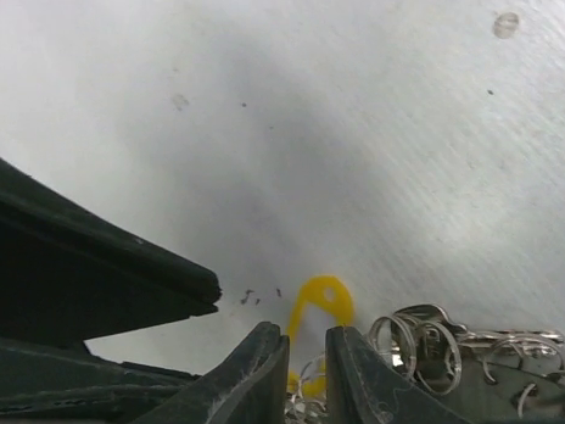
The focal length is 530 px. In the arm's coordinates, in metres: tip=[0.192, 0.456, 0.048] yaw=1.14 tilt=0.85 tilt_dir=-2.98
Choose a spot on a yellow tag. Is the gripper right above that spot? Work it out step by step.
Yellow tag: at (324, 293)
Spot straight below the gripper: (368, 300)
Gap right in the picture ≈ -0.018 m
Gap up in the picture ≈ 0.001 m
Picture right, in the arm's axes = (cos(yaw), sin(yaw)) = (cos(1.14), sin(1.14)) = (0.418, 0.909)
Picture up, in the arm's axes = (-sin(yaw), cos(yaw)) = (-0.909, 0.418)
Move = gap right × picture right + gap up × picture up = -0.018 × (0.418, 0.909) + 0.001 × (-0.909, 0.418) = (-0.008, -0.016) m
Goal = tip + move = (0.192, 0.456) + (-0.008, -0.016) = (0.184, 0.440) m
Distance to move = √((-0.008)² + (-0.016)²) = 0.018 m
Lined up (within 0.02 m)? 0.018 < 0.02, so yes
